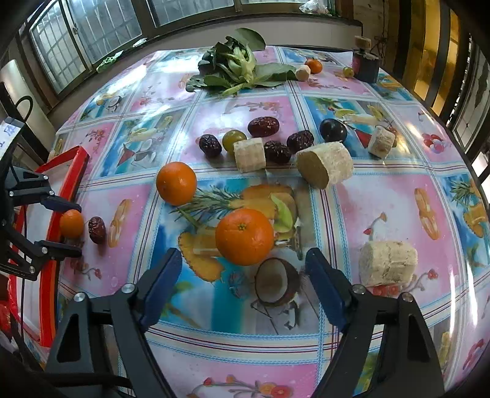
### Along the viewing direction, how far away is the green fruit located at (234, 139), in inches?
About 6.1 inches.

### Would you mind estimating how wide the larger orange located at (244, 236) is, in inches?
About 1.3 inches.

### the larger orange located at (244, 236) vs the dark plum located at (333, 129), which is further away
The dark plum.

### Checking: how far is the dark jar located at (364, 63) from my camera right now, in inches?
About 8.1 inches.

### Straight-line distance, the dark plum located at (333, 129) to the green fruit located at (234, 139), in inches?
About 3.5 inches.

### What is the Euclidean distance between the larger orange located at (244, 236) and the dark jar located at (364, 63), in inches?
About 13.7 inches.

